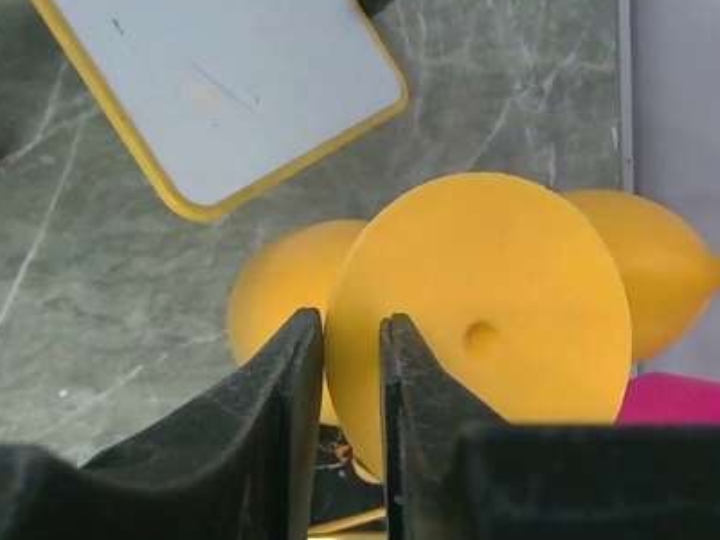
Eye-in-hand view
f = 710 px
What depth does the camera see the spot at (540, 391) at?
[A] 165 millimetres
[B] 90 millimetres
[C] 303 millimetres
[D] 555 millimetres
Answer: [A] 165 millimetres
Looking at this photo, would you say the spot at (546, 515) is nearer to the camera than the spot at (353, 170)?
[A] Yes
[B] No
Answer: [A] Yes
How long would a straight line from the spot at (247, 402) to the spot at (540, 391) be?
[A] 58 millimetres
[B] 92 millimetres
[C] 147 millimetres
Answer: [B] 92 millimetres
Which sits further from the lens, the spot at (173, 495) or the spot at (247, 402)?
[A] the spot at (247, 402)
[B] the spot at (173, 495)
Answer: [A] the spot at (247, 402)
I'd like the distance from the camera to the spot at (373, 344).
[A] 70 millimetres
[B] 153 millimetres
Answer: [B] 153 millimetres
